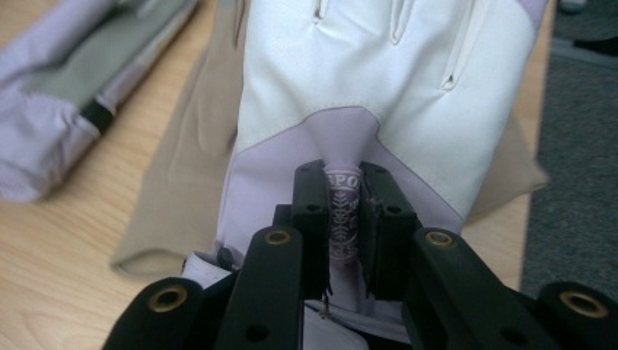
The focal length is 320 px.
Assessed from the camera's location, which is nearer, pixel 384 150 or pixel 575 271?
pixel 384 150

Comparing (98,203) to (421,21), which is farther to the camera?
(98,203)

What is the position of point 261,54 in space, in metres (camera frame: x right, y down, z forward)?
(-0.018, -0.047, 0.121)

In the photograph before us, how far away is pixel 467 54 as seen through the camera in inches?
4.93

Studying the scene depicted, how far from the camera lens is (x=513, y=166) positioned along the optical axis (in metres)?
0.179

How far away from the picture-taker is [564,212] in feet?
2.614

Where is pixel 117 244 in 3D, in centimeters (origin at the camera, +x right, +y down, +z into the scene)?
(-11.6, 4.2, 19.1)

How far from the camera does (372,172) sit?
10.1 cm

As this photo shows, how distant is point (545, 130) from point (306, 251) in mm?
1078

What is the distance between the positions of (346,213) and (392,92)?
52 millimetres

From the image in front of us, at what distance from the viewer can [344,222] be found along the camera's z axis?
0.317 ft

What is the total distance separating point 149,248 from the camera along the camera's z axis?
17.5 centimetres

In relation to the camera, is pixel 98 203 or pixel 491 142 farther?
pixel 98 203

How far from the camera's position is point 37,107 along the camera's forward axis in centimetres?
20.4

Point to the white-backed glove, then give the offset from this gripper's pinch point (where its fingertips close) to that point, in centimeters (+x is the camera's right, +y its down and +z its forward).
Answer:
(379, 64), offset (1.7, -4.9, 0.3)

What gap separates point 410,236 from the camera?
76mm

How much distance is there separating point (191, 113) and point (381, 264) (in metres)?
0.195

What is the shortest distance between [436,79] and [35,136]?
23.4 cm
